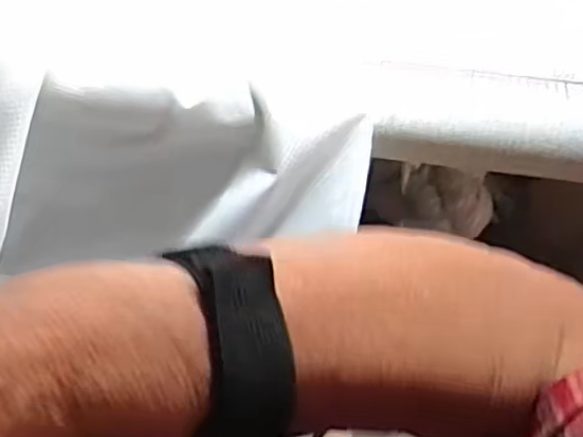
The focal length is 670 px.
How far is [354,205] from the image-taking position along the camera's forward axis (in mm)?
368

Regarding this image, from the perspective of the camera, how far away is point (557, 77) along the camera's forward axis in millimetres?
382

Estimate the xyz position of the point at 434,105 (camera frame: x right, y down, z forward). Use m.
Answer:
(0.075, -0.062, 0.375)

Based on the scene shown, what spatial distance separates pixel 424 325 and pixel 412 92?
19.7 centimetres

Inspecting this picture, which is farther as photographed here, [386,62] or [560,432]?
[386,62]

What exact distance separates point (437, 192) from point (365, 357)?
37.6cm

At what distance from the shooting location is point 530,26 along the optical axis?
39.5cm

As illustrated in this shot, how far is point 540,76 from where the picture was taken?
1.254ft

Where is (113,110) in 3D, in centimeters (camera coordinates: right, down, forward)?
(-10.0, -6.1, 36.6)

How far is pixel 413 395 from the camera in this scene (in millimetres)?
197

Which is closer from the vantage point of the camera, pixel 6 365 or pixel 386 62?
pixel 6 365

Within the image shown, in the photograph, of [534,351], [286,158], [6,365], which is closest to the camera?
[6,365]

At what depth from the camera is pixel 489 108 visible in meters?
0.377

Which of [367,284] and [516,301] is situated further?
[516,301]

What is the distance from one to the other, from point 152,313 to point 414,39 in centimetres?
28.3

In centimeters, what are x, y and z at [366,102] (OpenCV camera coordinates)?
(3.9, -6.4, 37.1)

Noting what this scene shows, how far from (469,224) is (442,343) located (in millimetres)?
354

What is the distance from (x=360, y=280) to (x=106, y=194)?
0.274 m

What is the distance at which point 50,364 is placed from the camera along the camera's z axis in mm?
133

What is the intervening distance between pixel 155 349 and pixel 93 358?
0.60 inches

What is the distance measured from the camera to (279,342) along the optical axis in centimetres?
17.3

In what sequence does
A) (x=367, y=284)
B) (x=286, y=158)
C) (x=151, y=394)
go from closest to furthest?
1. (x=151, y=394)
2. (x=367, y=284)
3. (x=286, y=158)

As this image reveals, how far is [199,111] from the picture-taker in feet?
1.175
